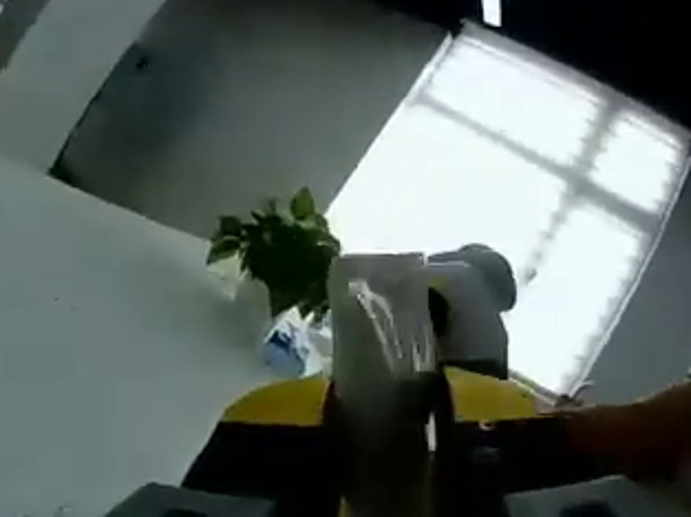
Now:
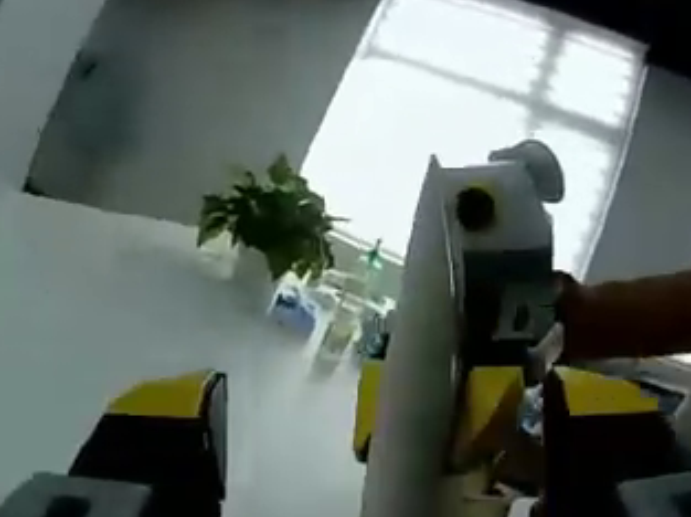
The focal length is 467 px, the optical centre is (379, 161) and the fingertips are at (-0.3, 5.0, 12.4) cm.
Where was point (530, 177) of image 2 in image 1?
[488, 286]
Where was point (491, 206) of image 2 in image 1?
[446, 309]
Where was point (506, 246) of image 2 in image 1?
[453, 354]
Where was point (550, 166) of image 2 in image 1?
[506, 278]
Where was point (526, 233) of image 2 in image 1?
[477, 342]
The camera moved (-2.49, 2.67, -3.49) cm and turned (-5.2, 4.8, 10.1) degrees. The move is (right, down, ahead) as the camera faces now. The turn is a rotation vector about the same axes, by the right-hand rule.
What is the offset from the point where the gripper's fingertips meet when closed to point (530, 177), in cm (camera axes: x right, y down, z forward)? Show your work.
Match in image 1: (488, 286)
Lens distortion: too large to triangulate
Depth by eye ≈ 24.0 cm
Right of the camera ≈ 8.1 cm
Down from the camera ≈ 0.9 cm
Offset = (right, down, depth) − fingertips = (8.1, 0.9, 24.0) − (-0.3, 5.0, 12.4) = (8.4, -4.1, 11.6) cm
Would closing now pinch that exact spot? no
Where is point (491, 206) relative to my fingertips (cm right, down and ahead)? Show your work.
Match in image 1: (446, 309)
Lens distortion: too large to triangulate
Depth by eye ≈ 23.0 cm
Right of the camera = (x − centre x) × depth ÷ focal length = (491 − 379) × 23.0 ÷ 467 = 5.5 cm
Down from the camera = (y − centre y) × depth ÷ focal length = (206 − 161) × 23.0 ÷ 467 = 2.2 cm
Offset = (right, down, depth) − fingertips = (5.5, 2.2, 23.0) − (-0.3, 5.0, 12.4) = (5.8, -2.8, 10.6) cm
Would closing now pinch that exact spot? no
